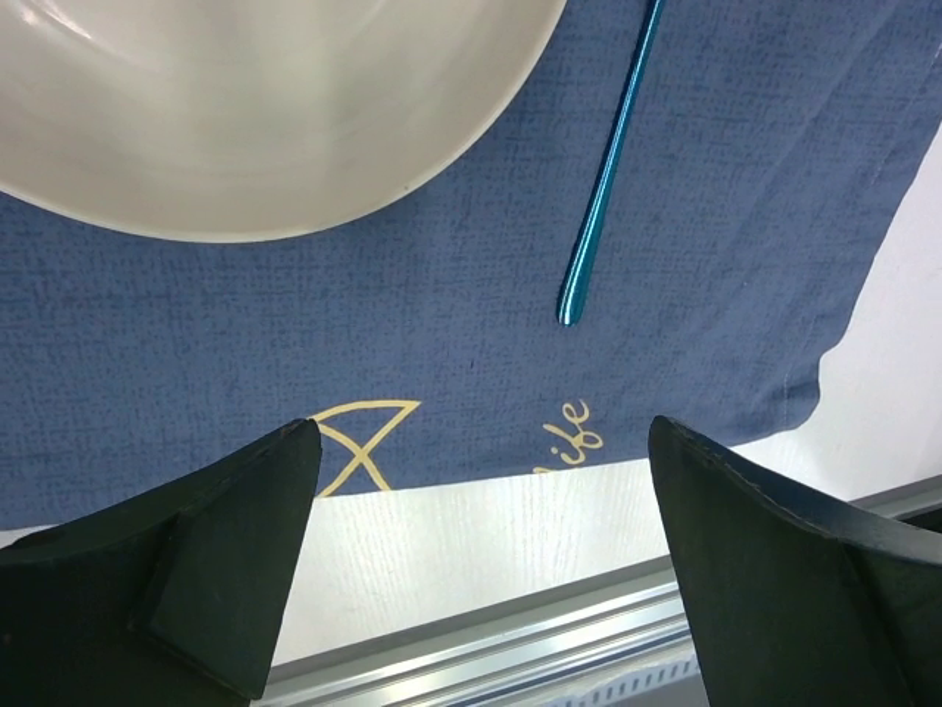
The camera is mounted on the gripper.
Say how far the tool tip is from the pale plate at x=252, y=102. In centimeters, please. 11.5
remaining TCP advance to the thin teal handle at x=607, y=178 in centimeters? 10.8
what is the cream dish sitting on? It's sitting on the blue cloth.
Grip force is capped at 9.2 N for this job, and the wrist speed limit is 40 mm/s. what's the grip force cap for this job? The grip force cap is 9.2 N.
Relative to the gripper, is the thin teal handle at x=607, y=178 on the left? no
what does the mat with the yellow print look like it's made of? woven fabric
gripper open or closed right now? open
